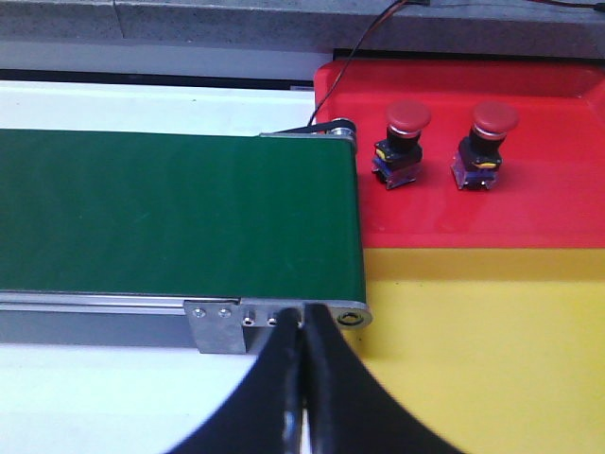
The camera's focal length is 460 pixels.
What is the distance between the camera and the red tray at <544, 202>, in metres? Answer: 0.423 metres.
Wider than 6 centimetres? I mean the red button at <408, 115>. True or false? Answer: False.
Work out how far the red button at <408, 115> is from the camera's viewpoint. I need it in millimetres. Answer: 381 millimetres.
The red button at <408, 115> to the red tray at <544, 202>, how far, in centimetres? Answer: 15.5 centimetres.
